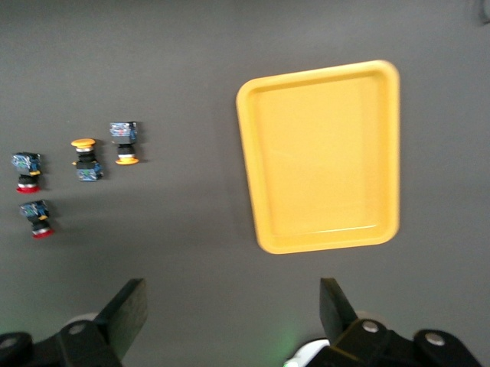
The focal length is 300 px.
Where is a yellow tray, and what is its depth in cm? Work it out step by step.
Position in the image: (320, 129)
Edge pixels: (315, 69), (337, 247)
Span in the image = √((337 - 315)² + (247 - 69)²) = 179 px
Physical span ≈ 33.3 cm
Distance from the camera = focal length · physical span / span in the image = 300 · 33.3 / 179 = 55.8 cm
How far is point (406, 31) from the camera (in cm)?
47.9
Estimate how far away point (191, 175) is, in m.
0.581
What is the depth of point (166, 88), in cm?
53.3
